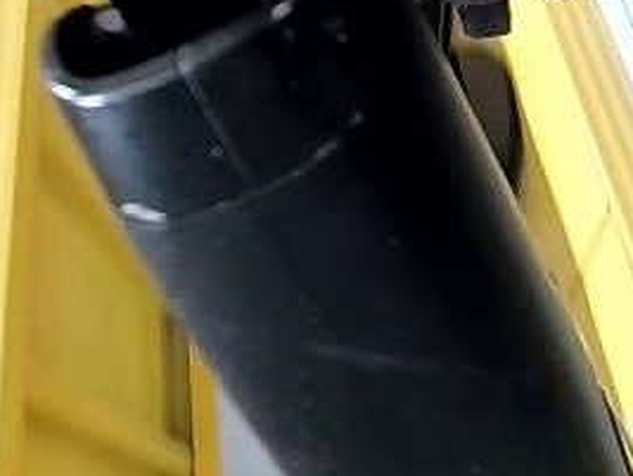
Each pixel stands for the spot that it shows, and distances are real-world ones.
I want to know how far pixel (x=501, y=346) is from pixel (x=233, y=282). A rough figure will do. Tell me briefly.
Estimated: 3 cm.
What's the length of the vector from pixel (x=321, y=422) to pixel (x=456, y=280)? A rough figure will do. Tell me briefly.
Estimated: 2 cm.
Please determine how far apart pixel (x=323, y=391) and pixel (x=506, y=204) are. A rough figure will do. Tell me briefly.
It's about 3 cm.
